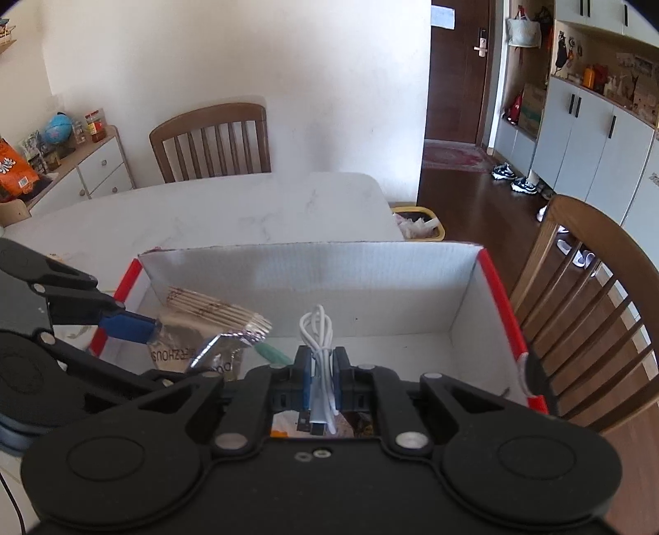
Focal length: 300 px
[INFO] far object the spot at (424, 86) vs the spot at (170, 341): spot at (424, 86)
[INFO] distance from camera to the spot at (480, 380) (centimetres): 20.1
[INFO] the spot at (499, 172) observed depth (centimetres): 205.7
[INFO] the spot at (288, 103) z distance from camera (centimetres): 99.8
[INFO] deeper of the spot at (223, 144) and the spot at (500, 130): spot at (500, 130)
[INFO] the spot at (499, 172) to the spot at (223, 144) dist (centimetres): 208.7
